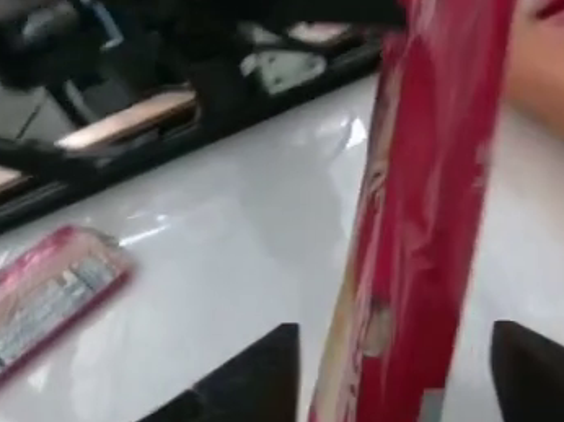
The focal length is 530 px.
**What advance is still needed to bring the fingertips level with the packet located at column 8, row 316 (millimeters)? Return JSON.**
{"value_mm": 185}

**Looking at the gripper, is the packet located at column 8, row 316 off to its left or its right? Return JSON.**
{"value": "left"}

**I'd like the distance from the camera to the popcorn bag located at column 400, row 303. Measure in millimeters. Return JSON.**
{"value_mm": 83}

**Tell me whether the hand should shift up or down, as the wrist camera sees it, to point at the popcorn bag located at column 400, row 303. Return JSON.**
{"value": "up"}

